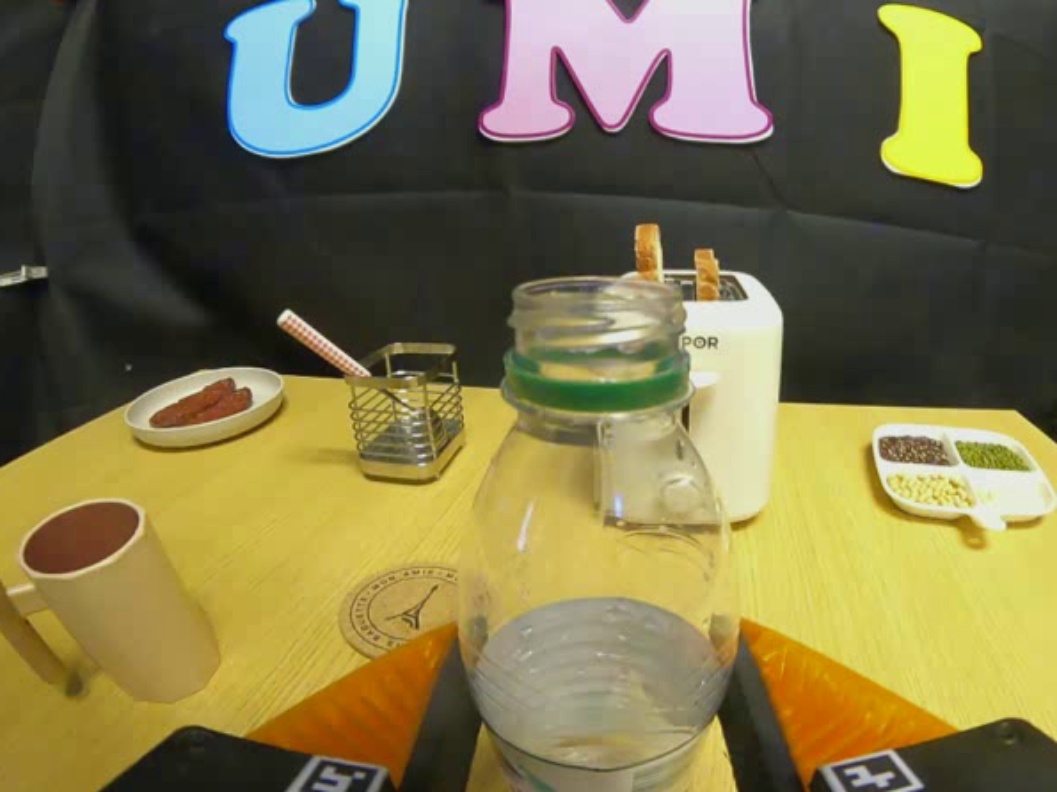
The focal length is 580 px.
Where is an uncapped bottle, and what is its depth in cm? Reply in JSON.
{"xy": [597, 563], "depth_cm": 9.2}
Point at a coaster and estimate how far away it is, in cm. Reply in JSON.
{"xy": [395, 609], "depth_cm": 28.2}
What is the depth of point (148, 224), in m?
0.70
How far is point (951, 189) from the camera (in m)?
0.60
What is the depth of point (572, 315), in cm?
8.7
